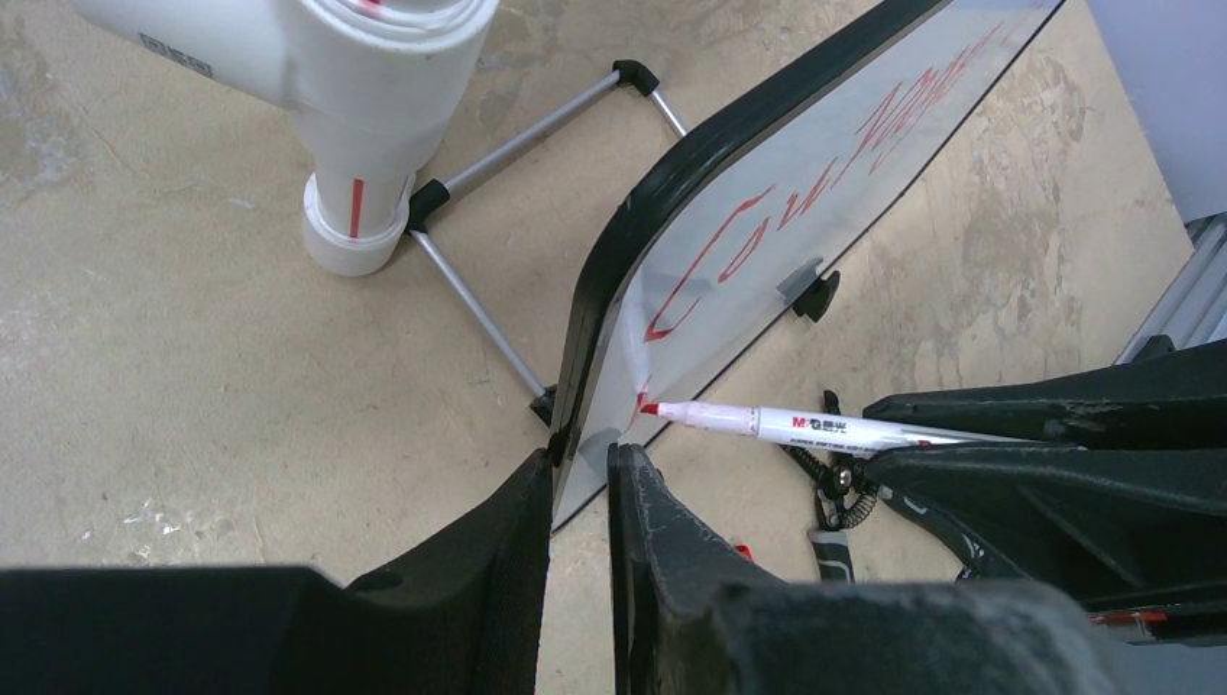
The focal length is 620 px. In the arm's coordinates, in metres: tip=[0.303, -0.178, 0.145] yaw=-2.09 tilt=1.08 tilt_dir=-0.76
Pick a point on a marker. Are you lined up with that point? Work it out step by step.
Marker: pixel (837, 433)
Where the gripper would land if lowered straight down: (583, 455)
Offset right in the image ≈ 0.072 m
Offset up in the image ≈ 0.007 m
Image right, in the arm's axes = (cos(yaw), sin(yaw)) = (cos(-2.09), sin(-2.09)) = (-0.496, -0.868)
Image up, in the arm's axes = (-sin(yaw), cos(yaw)) = (0.868, -0.496)
Move = offset right × image right + offset up × image up = 0.072 × (-0.496, -0.868) + 0.007 × (0.868, -0.496) = (-0.030, -0.066) m
New position = tip + move = (0.303, -0.178) + (-0.030, -0.066) = (0.273, -0.244) m
Length of the move = √((-0.030)² + (-0.066)²) = 0.072 m
Lined up (within 0.02 m)? 0.072 ≥ 0.02, so no
